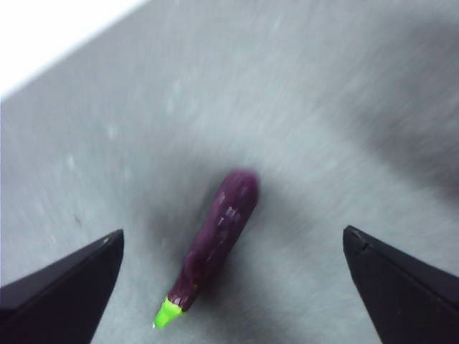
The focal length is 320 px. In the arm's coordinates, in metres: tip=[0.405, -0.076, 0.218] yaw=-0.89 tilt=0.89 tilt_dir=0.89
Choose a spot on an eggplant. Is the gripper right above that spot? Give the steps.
Eggplant: at (214, 241)
Where the gripper would land: (288, 303)
Error right in the image ~ -0.062 m
Error up in the image ~ 0.053 m
Image right, in the arm's axes = (cos(yaw), sin(yaw)) = (cos(-0.89), sin(-0.89)) = (0.629, -0.777)
Image up, in the arm's axes = (-sin(yaw), cos(yaw)) = (0.777, 0.629)
Move = error right * image right + error up * image up = -0.062 * (0.629, -0.777) + 0.053 * (0.777, 0.629) = (0.002, 0.082) m
Target = tip + move = (0.405, -0.076) + (0.002, 0.082) = (0.407, 0.006) m
Distance to move = sqrt(0.002**2 + 0.082**2) = 0.082 m
Lined up (within 0.02 m)? 0.082 >= 0.02, so no
